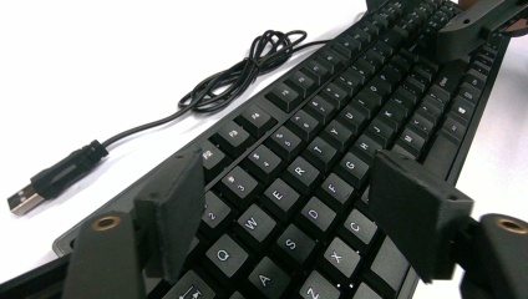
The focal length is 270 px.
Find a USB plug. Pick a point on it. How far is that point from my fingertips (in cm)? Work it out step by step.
Where the fingertips would meet: at (287, 167), depth: about 11.4 cm
USB plug: at (59, 177), depth: about 13.0 cm
Ahead = object depth - fingertip depth = 13.0 - 11.4 = 1.6 cm
Right of the fingertips: about -10.9 cm
Down from the fingertips: about 0.6 cm
Total distance = sqrt(ahead^2 + right^2 + down^2) = sqrt(1.6^2 + (-10.9)^2 + 0.6^2) = 11.0 cm
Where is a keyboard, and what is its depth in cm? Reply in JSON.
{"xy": [290, 242], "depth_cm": 12.0}
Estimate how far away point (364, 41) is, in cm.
22.6
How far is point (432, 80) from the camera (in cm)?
22.0
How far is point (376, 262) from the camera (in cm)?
12.3
